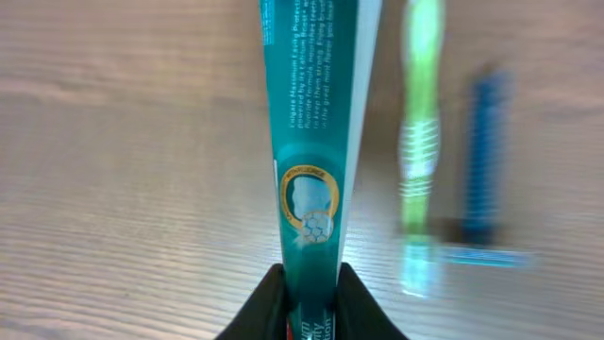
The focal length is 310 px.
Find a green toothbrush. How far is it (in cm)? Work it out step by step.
Location: (422, 27)
Opposite edges: (399, 147), (438, 148)
Span in the image = √((438 − 399)² + (148 − 147)²) = 39 px
Real span ≈ 2.5 cm
Distance = focal length × real span / span in the image = 310 × 2.5 / 39 = 19.9 cm
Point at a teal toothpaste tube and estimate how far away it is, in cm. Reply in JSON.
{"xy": [319, 32], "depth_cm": 5.8}
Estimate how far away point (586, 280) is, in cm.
19.3
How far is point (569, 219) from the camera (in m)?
0.193
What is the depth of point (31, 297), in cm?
24.9
